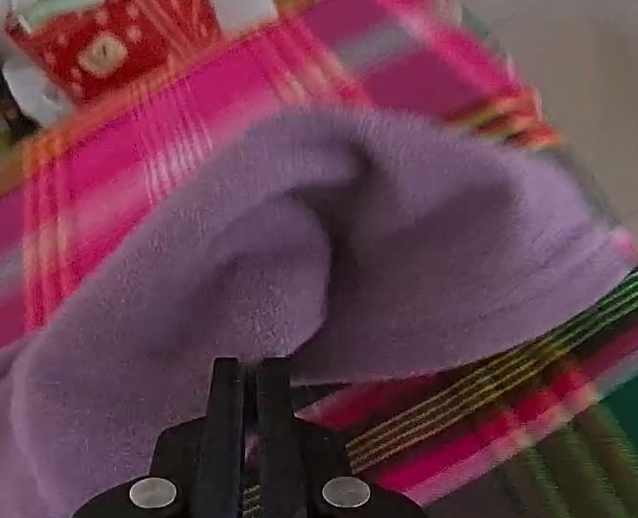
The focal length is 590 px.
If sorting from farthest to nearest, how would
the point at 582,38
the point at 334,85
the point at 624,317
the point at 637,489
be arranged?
1. the point at 582,38
2. the point at 334,85
3. the point at 624,317
4. the point at 637,489

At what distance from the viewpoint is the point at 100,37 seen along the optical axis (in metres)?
0.857

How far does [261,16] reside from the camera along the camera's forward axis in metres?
1.169

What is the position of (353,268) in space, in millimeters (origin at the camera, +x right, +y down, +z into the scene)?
(9, 2, 148)

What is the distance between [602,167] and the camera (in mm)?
998

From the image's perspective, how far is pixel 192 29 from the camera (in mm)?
963

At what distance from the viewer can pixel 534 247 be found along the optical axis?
5.91 inches

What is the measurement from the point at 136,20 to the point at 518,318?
0.887 metres

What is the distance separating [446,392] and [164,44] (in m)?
0.913

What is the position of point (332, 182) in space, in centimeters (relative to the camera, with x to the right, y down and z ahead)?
(0.3, -1.8, 14.2)

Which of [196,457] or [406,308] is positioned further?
[406,308]

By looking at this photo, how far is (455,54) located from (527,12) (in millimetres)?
1232

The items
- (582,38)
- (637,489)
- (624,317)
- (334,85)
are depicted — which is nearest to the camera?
(637,489)

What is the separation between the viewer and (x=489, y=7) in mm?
1326

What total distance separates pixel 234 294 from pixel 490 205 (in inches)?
2.65

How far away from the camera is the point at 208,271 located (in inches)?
5.15

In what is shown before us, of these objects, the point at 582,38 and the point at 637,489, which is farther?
the point at 582,38

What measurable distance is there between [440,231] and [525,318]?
0.035 m

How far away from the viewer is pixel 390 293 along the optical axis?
14.9 cm

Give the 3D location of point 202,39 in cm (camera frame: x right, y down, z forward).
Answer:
(-20.2, -38.7, 98.7)

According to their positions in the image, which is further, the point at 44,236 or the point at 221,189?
the point at 44,236

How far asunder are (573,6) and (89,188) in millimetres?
1328

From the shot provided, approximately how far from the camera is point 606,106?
3.478 feet
